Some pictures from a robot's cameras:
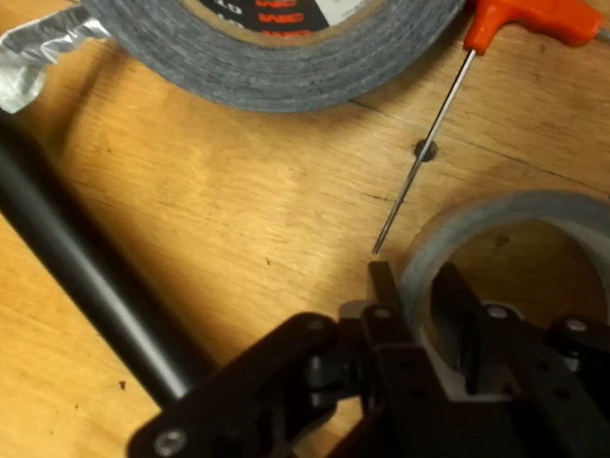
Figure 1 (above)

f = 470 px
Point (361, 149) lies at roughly 7.9 inches from the camera.
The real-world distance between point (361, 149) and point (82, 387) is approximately 7.0 inches.
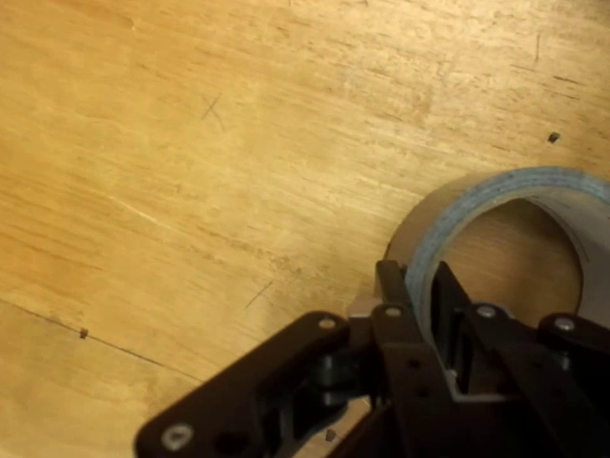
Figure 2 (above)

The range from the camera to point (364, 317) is 5.2 inches.
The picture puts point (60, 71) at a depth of 8.7 inches.
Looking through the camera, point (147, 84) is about 8.5 inches away.
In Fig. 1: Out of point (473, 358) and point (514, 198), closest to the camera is point (473, 358).
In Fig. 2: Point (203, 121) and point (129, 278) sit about 3.2 inches from each other.
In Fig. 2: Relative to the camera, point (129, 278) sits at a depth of 8.8 inches.
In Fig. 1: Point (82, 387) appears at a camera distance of 9.3 inches.
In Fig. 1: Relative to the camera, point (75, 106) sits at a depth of 9.0 inches.
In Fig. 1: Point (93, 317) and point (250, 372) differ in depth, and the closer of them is point (250, 372).
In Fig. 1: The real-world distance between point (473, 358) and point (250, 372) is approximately 2.6 inches.
